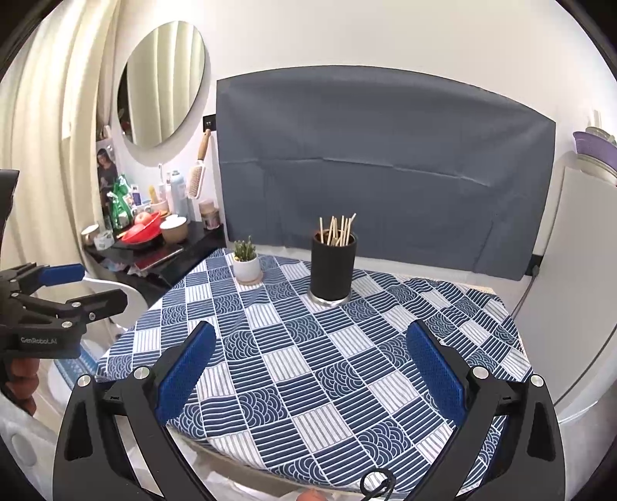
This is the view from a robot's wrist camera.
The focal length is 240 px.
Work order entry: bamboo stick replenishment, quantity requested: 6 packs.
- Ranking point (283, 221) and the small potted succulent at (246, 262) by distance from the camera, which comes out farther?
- point (283, 221)
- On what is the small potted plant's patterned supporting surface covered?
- A blue and white patterned tablecloth.
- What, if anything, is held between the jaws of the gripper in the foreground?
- Nothing is held.
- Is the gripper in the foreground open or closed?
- It is open.
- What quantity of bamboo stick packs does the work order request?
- The work order requests 6 packs.
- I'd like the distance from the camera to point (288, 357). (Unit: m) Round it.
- approx. 0.44 m
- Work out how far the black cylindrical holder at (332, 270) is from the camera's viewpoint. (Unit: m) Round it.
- approx. 0.56 m
